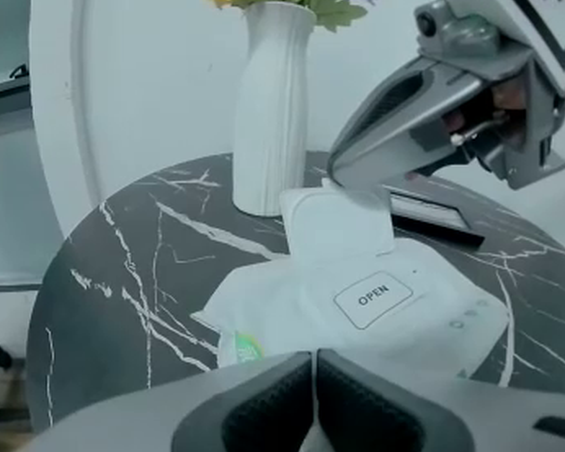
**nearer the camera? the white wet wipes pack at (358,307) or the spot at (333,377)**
The spot at (333,377)

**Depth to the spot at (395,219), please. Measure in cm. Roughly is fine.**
Around 32 centimetres

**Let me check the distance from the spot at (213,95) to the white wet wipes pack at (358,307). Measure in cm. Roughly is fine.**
Around 61 centimetres

